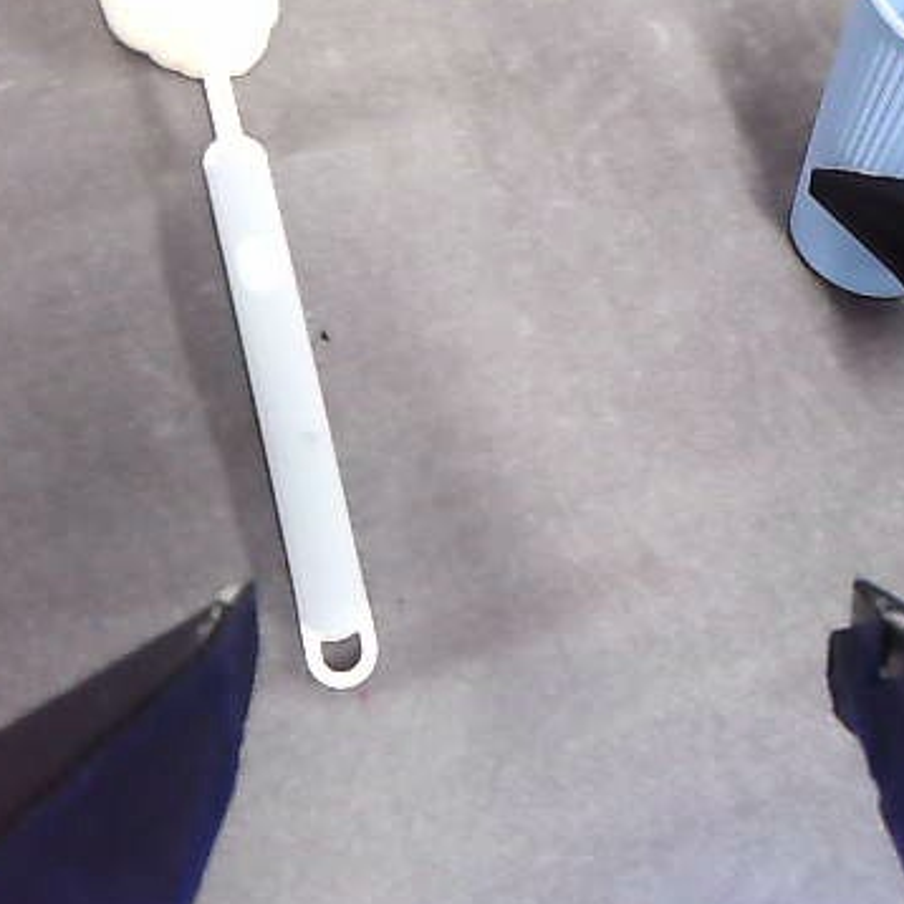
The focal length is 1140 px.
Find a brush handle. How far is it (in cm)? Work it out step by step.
Position in the image: (316, 529)
Edge pixels: (258, 417), (322, 404)
Size in the image = sqrt((322 - 258)^2 + (417 - 404)^2) = 65 px
Real size: about 1.8 cm
Distance from the camera = focal length * real size / size in the image = 1140 * 1.8 / 65 = 31.6 cm
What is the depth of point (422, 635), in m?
0.325
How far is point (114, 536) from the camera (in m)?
0.312
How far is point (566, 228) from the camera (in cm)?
39.7
